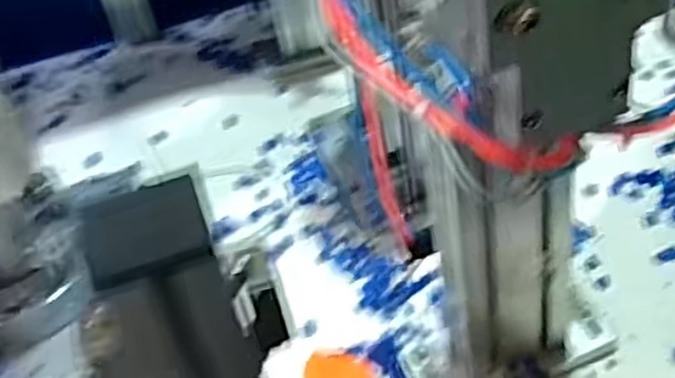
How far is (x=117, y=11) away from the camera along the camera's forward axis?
98.4 cm

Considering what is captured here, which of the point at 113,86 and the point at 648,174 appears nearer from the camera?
the point at 648,174

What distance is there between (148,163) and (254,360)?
0.561 m

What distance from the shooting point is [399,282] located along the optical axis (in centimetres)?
68.8

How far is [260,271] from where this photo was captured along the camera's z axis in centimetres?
30.9

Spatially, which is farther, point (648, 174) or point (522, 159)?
point (648, 174)

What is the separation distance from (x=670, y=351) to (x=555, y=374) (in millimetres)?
86

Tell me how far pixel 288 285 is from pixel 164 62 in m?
0.395

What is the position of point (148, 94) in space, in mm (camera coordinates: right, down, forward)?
(-210, -107, 947)

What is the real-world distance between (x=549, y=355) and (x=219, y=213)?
12.92 inches

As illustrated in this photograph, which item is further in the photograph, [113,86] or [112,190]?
[113,86]

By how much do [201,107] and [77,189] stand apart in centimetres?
16.2

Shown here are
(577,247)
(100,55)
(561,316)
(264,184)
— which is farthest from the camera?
(100,55)

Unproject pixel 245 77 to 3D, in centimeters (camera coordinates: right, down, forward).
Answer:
(-10.2, -12.5, 93.3)

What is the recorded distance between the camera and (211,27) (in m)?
1.014

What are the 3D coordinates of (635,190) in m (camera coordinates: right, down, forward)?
(0.264, 0.001, 0.718)

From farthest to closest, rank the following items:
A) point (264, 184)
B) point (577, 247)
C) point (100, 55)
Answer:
1. point (100, 55)
2. point (264, 184)
3. point (577, 247)

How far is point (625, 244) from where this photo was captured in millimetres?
674

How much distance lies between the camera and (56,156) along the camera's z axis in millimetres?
883

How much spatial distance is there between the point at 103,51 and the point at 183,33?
9.4cm

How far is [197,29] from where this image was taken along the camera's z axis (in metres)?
1.019

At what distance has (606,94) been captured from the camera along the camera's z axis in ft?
1.254

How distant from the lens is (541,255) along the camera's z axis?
533 millimetres
